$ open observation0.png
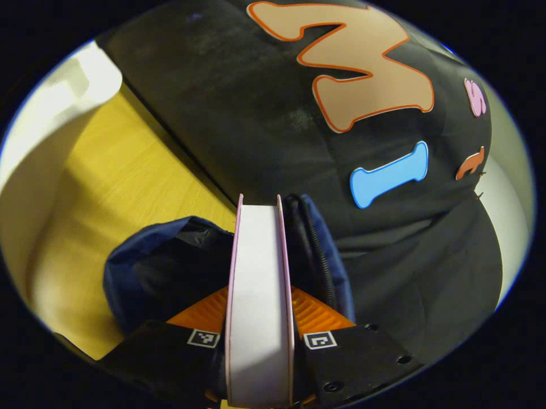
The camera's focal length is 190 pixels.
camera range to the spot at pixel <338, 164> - 0.379 meters
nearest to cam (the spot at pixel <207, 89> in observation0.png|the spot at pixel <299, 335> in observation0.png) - The spot at pixel <299, 335> in observation0.png
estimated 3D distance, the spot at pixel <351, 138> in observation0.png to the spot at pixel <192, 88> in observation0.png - 0.331 meters
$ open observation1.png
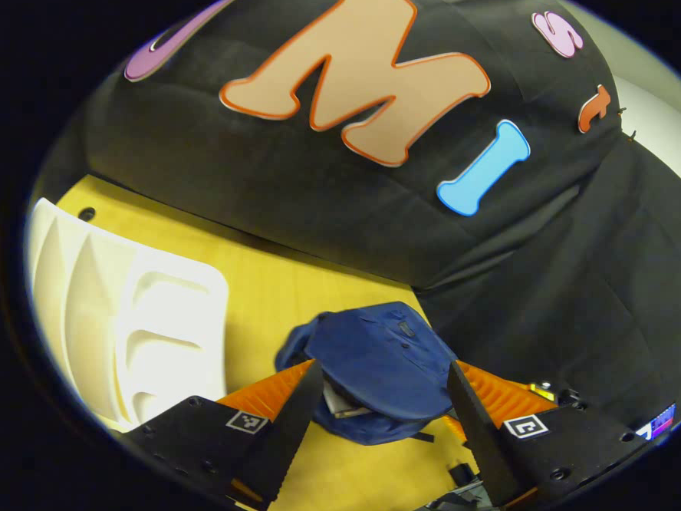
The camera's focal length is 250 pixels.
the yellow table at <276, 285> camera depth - 0.529 meters
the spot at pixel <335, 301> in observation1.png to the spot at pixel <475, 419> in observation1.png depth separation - 0.523 meters
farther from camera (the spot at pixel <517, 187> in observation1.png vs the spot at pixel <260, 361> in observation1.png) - The spot at pixel <517, 187> in observation1.png
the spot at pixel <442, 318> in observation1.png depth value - 0.897 meters
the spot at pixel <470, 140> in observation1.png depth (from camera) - 0.377 meters
